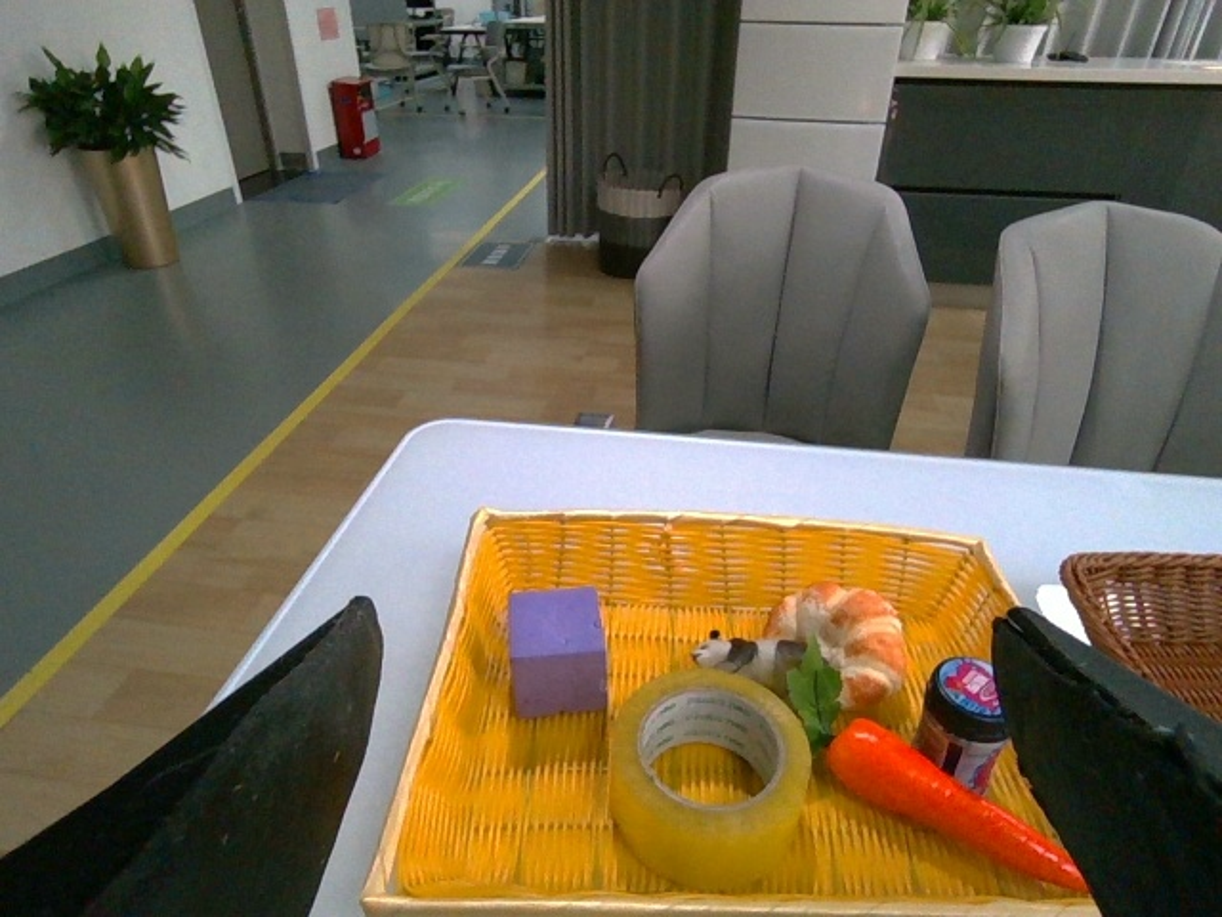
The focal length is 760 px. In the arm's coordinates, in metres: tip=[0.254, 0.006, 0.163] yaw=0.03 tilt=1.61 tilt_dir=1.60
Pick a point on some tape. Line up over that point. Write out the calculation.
Tape: pixel (711, 772)
Where the gripper would land: below the picture
Gap right in the picture ≈ 0.062 m
Gap up in the picture ≈ 0.245 m
Picture right, in the arm's axes = (cos(yaw), sin(yaw)) = (cos(0.03), sin(0.03)) = (1.000, 0.030)
Picture up, in the arm's axes = (-sin(yaw), cos(yaw)) = (-0.030, 1.000)
Move = gap right * picture right + gap up * picture up = 0.062 * (1.000, 0.030) + 0.245 * (-0.030, 1.000) = (0.055, 0.247) m
New position = tip + move = (0.254, 0.006) + (0.055, 0.247) = (0.309, 0.253) m
Distance to move = sqrt(0.055^2 + 0.247^2) = 0.253 m
Already lined up (within 0.02 m)? 0.253 >= 0.02, so no
